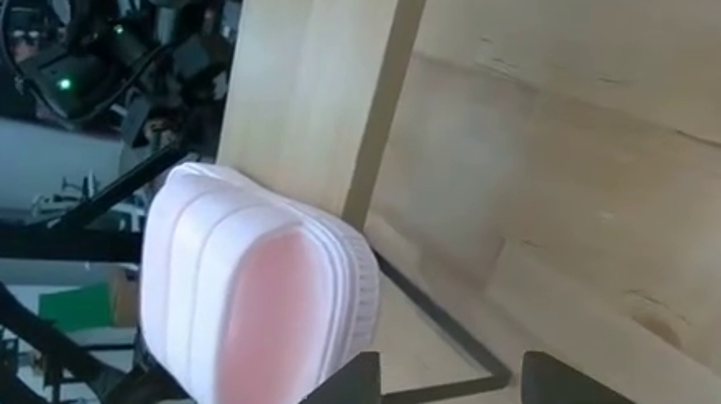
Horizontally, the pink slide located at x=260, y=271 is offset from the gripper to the left.
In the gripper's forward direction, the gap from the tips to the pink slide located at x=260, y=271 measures 8.3cm.
